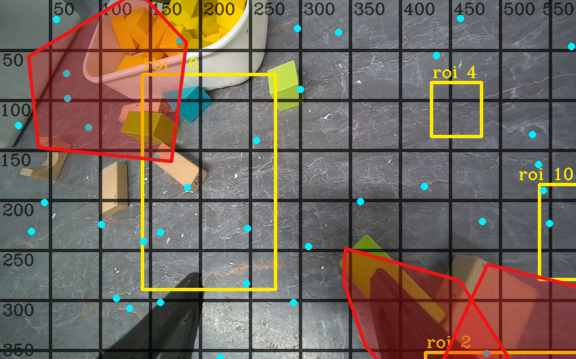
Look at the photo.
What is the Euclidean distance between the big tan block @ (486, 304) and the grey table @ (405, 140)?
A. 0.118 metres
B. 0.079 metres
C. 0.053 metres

A. 0.118 metres

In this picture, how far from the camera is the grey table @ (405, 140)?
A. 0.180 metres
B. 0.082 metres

A. 0.180 metres

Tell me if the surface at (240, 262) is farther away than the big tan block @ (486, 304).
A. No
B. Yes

B. Yes

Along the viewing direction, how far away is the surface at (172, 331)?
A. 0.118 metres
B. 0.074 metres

B. 0.074 metres

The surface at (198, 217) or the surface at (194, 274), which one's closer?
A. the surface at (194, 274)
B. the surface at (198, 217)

A. the surface at (194, 274)

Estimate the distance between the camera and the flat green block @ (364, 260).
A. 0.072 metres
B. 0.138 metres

B. 0.138 metres

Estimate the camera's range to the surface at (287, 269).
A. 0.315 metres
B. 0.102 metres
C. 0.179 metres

C. 0.179 metres

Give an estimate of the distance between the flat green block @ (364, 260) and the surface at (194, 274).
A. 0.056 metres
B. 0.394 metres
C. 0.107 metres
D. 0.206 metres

C. 0.107 metres

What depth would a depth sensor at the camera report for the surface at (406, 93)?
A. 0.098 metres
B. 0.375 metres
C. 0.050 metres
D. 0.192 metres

D. 0.192 metres

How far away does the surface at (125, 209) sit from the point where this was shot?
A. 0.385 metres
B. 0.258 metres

B. 0.258 metres

